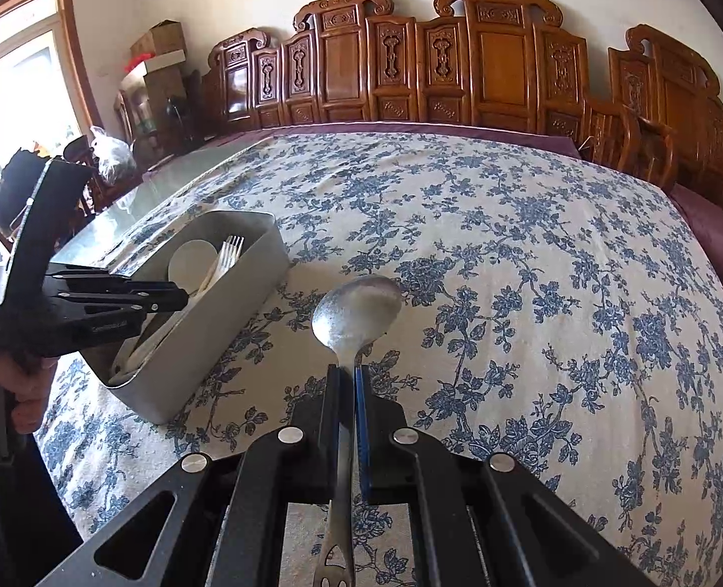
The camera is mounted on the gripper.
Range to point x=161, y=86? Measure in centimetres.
About 131.7 centimeters
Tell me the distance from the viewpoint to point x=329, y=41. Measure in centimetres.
About 108.6 centimeters
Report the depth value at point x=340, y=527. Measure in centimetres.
About 7.3 centimeters
